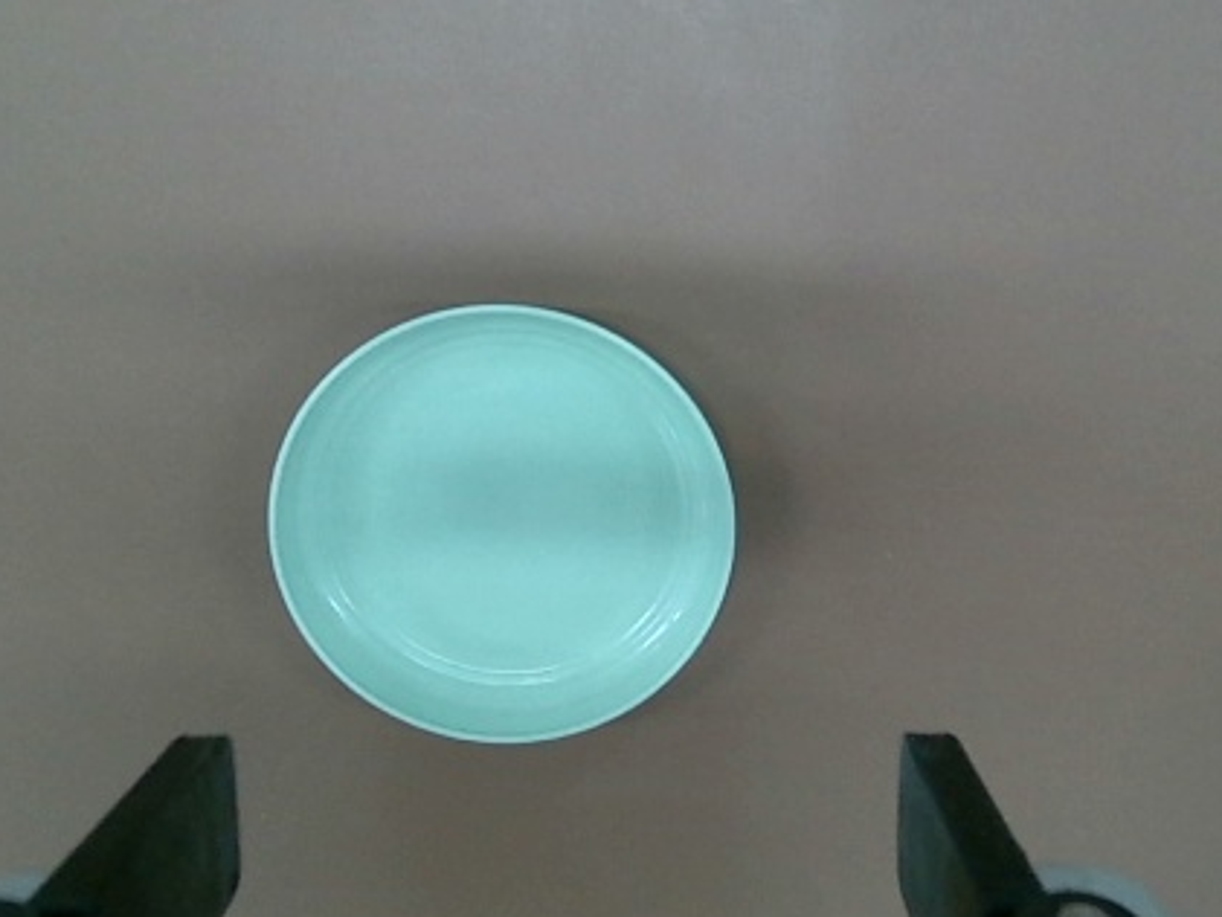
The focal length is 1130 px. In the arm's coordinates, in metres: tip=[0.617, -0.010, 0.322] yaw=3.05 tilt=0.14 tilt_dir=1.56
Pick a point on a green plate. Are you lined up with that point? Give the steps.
Green plate: pixel (506, 503)
Where the gripper would land: (608, 303)
Gap right in the image ≈ -0.047 m
Gap up in the image ≈ -0.088 m
Image right, in the arm's axes = (cos(yaw), sin(yaw)) = (cos(3.05), sin(3.05)) = (-0.996, 0.091)
Image up, in the arm's axes = (-sin(yaw), cos(yaw)) = (-0.091, -0.996)
Move = gap right × image right + gap up × image up = -0.047 × (-0.996, 0.091) + (-0.088) × (-0.091, -0.996) = (0.055, 0.083) m
Goal = tip + move = (0.617, -0.010) + (0.055, 0.083) = (0.672, 0.073) m
Distance to move = √(0.055² + 0.083²) = 0.100 m
Lined up (within 0.02 m)? 0.100 ≥ 0.02, so no
